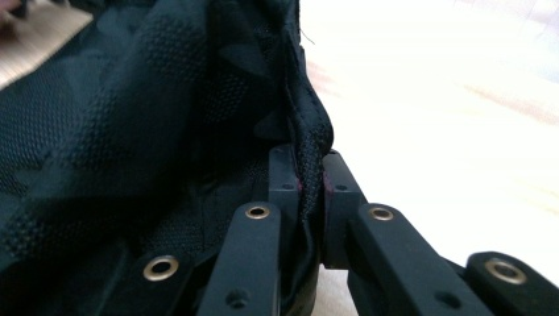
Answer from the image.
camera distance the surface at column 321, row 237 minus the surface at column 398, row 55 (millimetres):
-121
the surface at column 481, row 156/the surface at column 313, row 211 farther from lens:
surface at column 481, row 156
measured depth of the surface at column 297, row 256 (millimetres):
81
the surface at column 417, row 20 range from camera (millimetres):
228
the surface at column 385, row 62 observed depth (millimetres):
201
